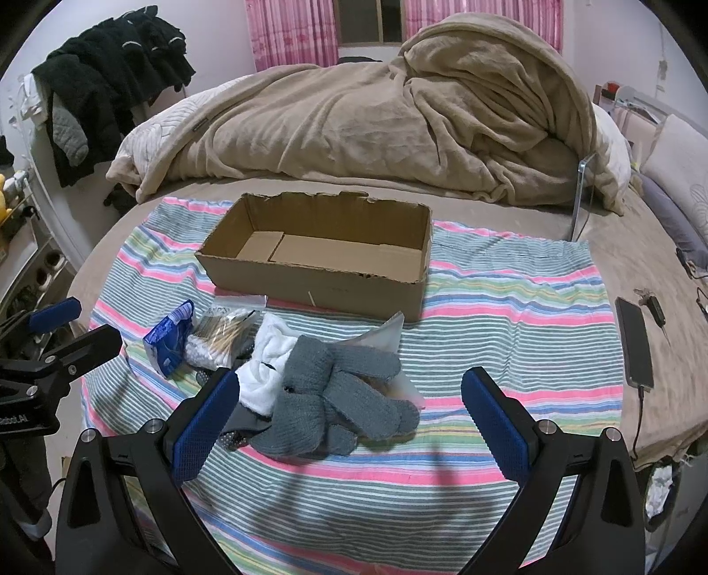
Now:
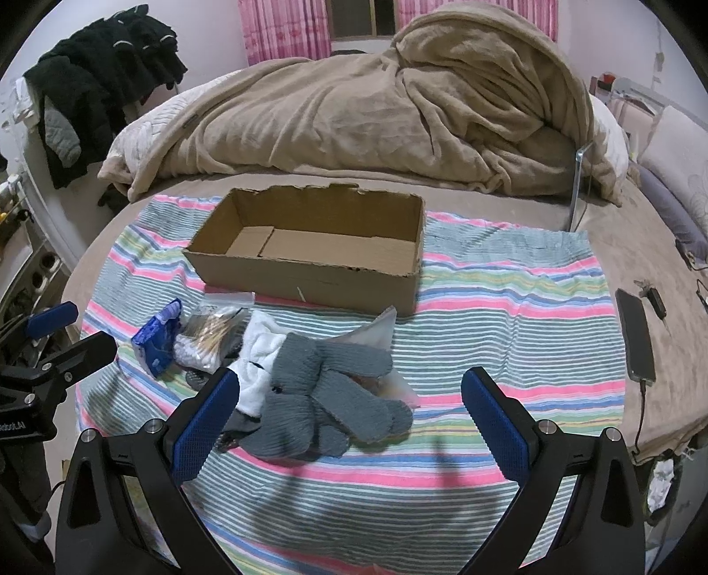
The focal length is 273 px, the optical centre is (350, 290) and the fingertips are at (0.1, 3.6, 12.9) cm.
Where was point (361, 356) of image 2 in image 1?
[370, 358]
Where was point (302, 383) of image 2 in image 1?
[314, 383]
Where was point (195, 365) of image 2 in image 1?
[207, 365]
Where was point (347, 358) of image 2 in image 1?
[357, 360]
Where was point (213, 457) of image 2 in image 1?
[222, 455]
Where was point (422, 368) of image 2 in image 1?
[428, 371]
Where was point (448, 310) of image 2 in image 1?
[452, 316]
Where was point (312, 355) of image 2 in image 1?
[324, 357]
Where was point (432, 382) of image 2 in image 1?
[437, 385]
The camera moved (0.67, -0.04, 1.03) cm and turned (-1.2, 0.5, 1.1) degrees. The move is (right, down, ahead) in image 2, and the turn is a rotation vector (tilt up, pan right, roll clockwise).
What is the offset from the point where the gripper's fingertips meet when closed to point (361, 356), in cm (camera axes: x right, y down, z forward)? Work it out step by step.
Match in image 1: (370, 358)
Lens distortion: small
Without the rotation = (370, 358) rotated by (1.2, -0.5, -1.1) degrees = (369, 352)
Shift in x = 369 − 361 = 8 px, too small to triangulate
Depth by eye ≈ 19.2 cm
Right of the camera = (x − centre x) × depth / focal length = (361 − 350) × 19.2 / 273 = 0.8 cm
Down from the camera = (y − centre y) × depth / focal length = (356 − 290) × 19.2 / 273 = 4.6 cm
From the fingertips = (right, down, depth) − fingertips = (0.8, 4.6, 19.2) − (0.1, 3.6, 12.9) = (0.7, 1.0, 6.3) cm
Between the fingers? no
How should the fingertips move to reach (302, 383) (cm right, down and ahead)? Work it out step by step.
Match in image 1: (314, 383)
Lens distortion: small
Without the rotation = (314, 383) rotated by (1.2, -0.5, -1.1) degrees = (314, 377)
Shift in x = 314 − 302 = 12 px
Pixels from centre = 314 − 350 = -36 px
Depth = (focal length × move right − pixels from centre × move ahead) / shift = (273 × 0.67 − (-36) × 1.03) / 12 = (182.91 − (-37.08)) / 12 = 219.99 / 12 = 18.3 cm
Right of the camera ≈ -3.4 cm
Down from the camera ≈ 6.6 cm
From the fingertips = (right, down, depth) − fingertips = (-3.4, 6.6, 18.3) − (0.1, 3.6, 12.9) = (-3.5, 3.0, 5.4) cm
Between the fingers? no
